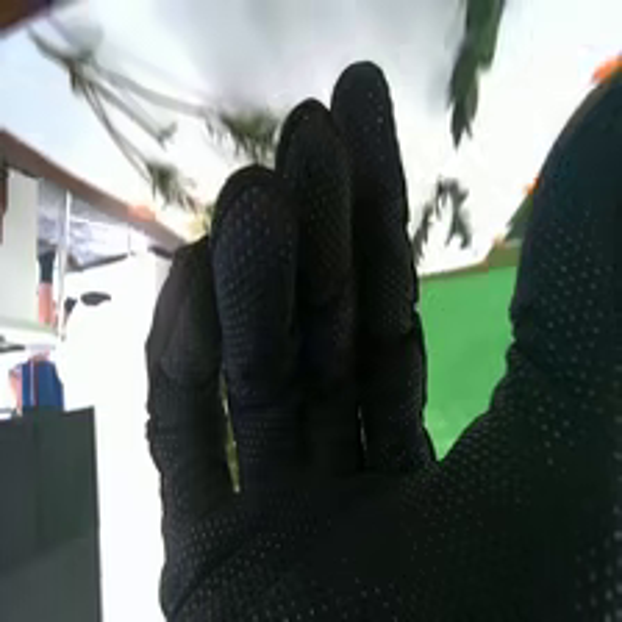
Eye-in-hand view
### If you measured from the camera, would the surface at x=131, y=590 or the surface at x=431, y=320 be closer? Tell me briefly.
Looks like the surface at x=431, y=320.

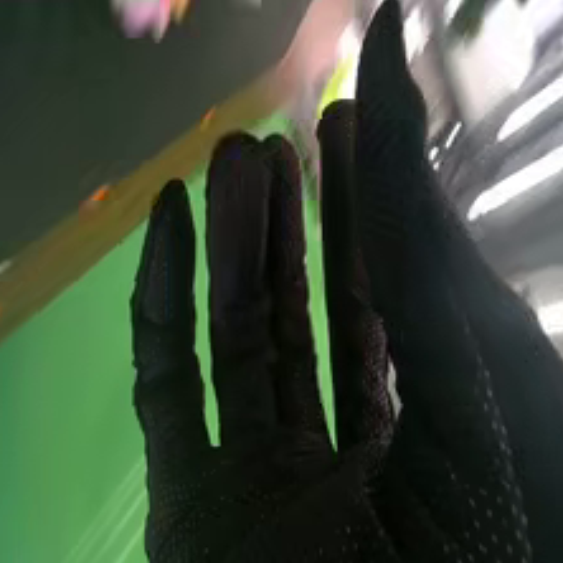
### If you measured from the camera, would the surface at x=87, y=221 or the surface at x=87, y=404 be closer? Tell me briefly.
Looks like the surface at x=87, y=221.

